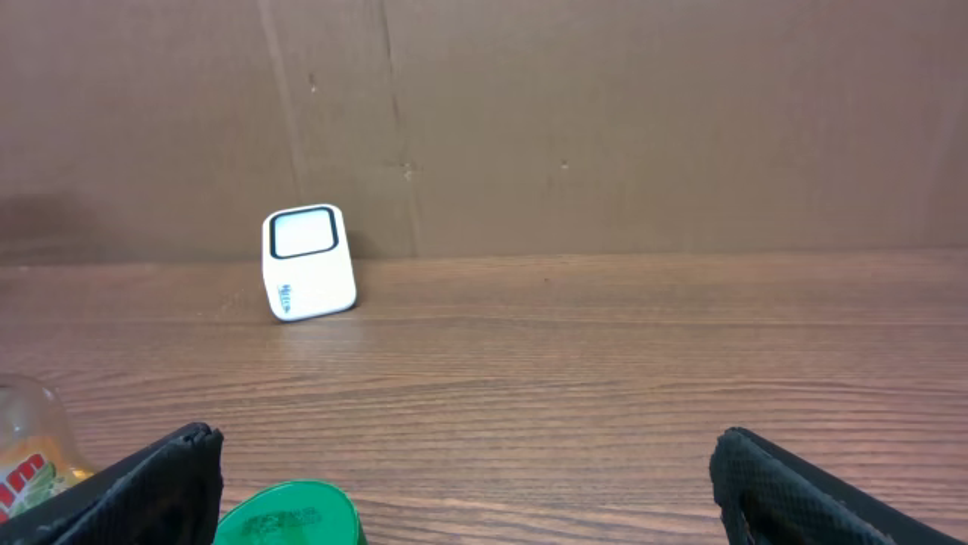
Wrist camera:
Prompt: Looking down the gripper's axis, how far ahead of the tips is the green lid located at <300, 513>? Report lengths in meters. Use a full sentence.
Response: The approach-axis offset between the TCP and the green lid located at <300, 513> is 0.073 meters.

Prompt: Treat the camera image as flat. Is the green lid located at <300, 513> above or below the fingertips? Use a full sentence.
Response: The green lid located at <300, 513> appears below the fingertips in the camera image.

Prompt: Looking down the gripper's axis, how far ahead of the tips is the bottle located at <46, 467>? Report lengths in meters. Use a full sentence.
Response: The approach-axis offset between the TCP and the bottle located at <46, 467> is 0.096 meters.

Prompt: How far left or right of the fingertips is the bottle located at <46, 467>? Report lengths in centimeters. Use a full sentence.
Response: The TCP must translate sideways to align with the bottle located at <46, 467>, by 20.4 centimeters left.

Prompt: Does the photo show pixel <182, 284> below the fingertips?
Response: No.

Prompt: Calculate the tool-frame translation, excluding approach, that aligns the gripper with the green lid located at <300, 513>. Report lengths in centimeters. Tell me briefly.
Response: Move 7.7 centimeters left and 10.9 centimeters down.

